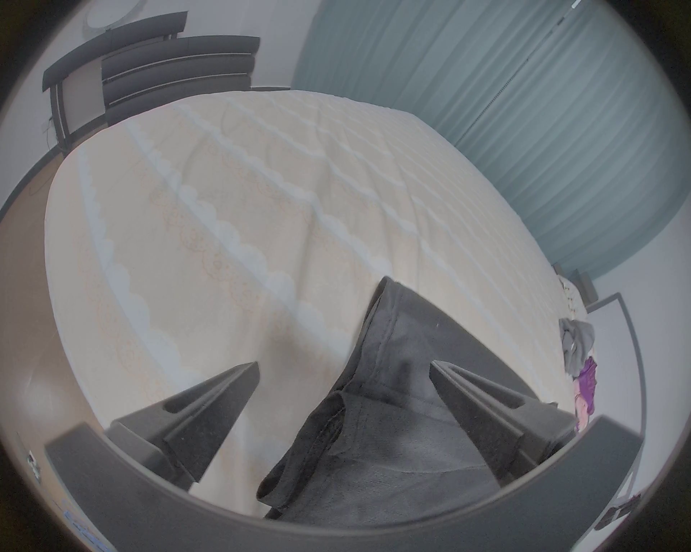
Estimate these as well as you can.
Depth of point [337, 105] from the viewer? Answer in a sentence. Its depth is about 36.5 cm.
Depth of point [189, 230] from the viewer? Answer in a sentence. I'd say 10.7 cm.
Of the two, point [236, 117] and point [207, 367], which is closest to the camera? Tell me briefly. point [207, 367]
